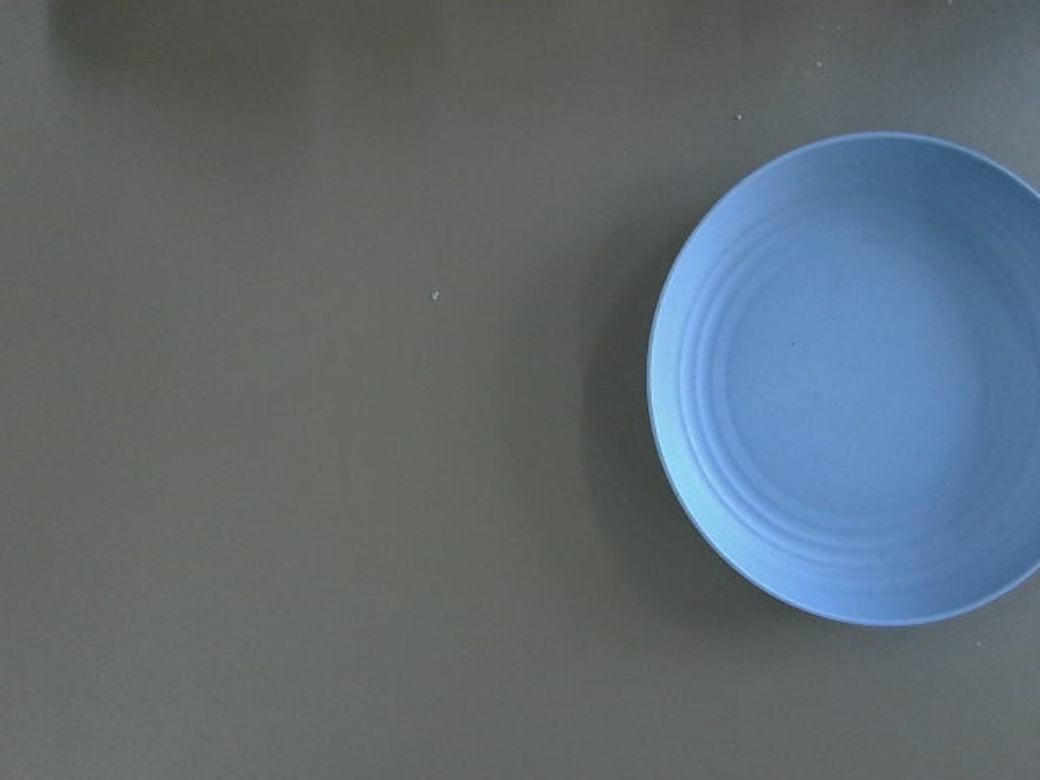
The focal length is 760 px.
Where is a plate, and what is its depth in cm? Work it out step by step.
Pixel: (842, 366)
Edge pixels: (844, 137), (844, 619)
Size in the image = 619 - 137 = 482 px
Actual size: about 22.1 cm
Distance = focal length * actual size / size in the image = 760 * 22.1 / 482 = 34.8 cm
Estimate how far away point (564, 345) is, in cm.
36.2
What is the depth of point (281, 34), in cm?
35.4
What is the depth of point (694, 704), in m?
0.36
